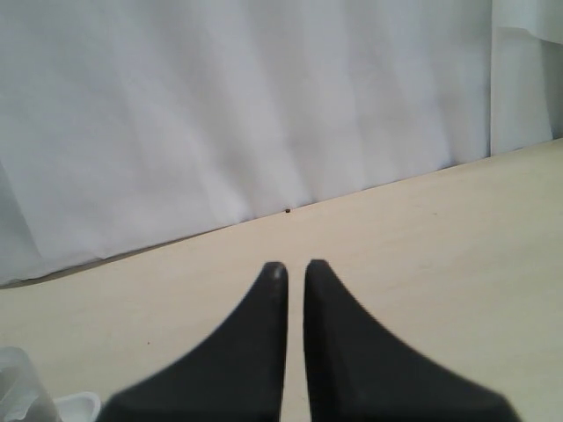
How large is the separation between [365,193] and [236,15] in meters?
0.342

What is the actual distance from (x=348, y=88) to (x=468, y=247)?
0.290 meters

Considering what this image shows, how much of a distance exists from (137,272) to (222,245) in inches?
5.32

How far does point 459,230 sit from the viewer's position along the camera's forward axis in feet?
1.826

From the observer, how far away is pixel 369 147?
705 mm

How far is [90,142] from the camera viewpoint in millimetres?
658

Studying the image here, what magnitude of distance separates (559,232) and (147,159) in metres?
0.565

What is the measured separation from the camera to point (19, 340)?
0.581 meters

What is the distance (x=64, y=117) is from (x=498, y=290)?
60.7cm

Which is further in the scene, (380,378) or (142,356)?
(142,356)

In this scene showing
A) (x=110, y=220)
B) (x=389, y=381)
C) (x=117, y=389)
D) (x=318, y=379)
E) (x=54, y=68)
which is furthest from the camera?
(x=110, y=220)

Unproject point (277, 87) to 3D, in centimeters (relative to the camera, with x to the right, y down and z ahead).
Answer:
(-0.5, -15.8, 64.9)

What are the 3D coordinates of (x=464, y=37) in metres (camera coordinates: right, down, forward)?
(0.271, -0.229, 0.643)

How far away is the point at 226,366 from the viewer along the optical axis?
0.218 feet

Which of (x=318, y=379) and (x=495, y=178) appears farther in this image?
(x=495, y=178)

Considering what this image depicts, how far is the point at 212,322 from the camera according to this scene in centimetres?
51.0

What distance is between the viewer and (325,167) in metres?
0.713

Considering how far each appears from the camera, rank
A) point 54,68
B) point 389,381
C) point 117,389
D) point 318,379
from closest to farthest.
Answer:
point 389,381, point 318,379, point 117,389, point 54,68

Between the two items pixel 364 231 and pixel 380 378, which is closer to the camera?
pixel 380 378

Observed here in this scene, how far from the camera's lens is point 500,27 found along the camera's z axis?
63.3 centimetres

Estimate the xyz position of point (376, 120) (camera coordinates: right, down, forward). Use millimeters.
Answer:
(151, -114, 686)

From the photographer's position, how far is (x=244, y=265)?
0.608 m
